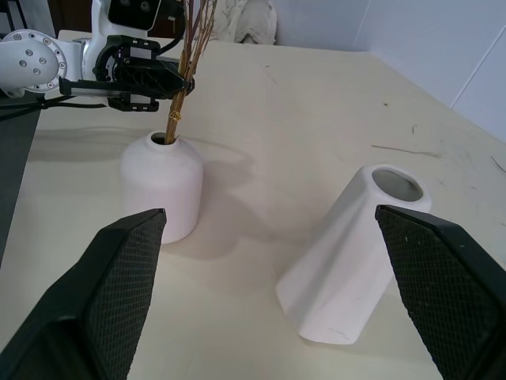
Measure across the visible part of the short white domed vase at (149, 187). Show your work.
True size ≈ 6.7 cm
Opposite edges: (122, 187), (201, 187)
Apparent size = 201 − 122 = 79 px
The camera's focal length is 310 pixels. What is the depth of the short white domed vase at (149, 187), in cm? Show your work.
Distance from the camera = focal length × true size ÷ apparent size = 310 × 6.7 ÷ 79 = 26.3 cm
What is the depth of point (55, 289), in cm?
6.0
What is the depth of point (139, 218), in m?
0.088
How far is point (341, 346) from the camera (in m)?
0.254
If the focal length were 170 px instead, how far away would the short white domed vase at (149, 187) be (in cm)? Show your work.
Distance from the camera = focal length × true size ÷ apparent size = 170 × 6.7 ÷ 79 = 14.4 cm
